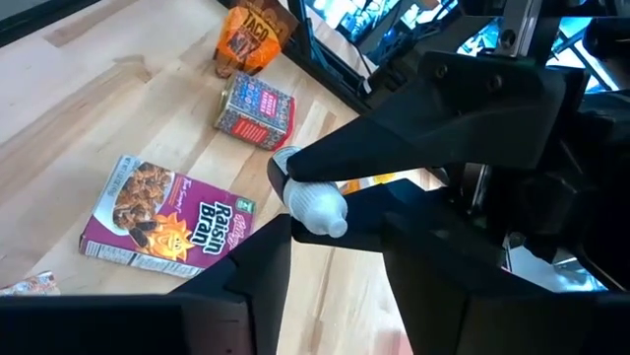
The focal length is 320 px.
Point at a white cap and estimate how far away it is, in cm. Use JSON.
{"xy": [316, 203], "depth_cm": 9.6}
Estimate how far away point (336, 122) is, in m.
0.511
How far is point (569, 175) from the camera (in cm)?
11.0
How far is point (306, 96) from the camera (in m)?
0.499
